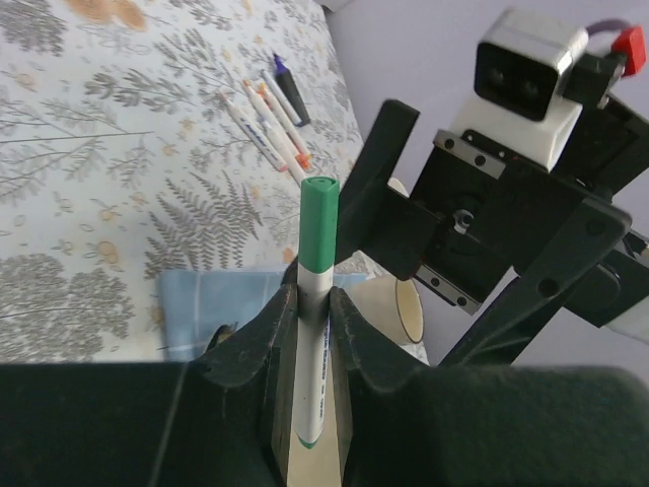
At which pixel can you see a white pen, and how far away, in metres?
[309,386], 0.161 metres

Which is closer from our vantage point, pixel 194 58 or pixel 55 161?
pixel 55 161

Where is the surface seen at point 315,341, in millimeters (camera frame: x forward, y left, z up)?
(150, 0, -35)

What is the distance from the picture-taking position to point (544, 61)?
0.171 metres

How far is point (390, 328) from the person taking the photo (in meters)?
0.455

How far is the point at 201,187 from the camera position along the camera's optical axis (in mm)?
359

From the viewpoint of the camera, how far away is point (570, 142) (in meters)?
0.240

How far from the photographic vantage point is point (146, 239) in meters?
0.297

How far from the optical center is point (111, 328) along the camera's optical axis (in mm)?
258

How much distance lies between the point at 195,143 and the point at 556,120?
28.9 cm

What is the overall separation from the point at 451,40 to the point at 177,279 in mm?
647

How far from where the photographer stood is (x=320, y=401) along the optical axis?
169 millimetres

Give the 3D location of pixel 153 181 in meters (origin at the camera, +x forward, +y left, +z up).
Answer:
(0.316, 0.130, 0.053)

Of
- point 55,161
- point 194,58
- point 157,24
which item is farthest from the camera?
point 194,58

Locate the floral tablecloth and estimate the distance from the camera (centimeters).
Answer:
[81,152], 27.1 centimeters

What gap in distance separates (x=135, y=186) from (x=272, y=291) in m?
0.157

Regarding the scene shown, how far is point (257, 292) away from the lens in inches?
14.61

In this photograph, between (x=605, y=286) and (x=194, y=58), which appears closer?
(x=605, y=286)

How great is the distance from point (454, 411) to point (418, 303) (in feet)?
1.621
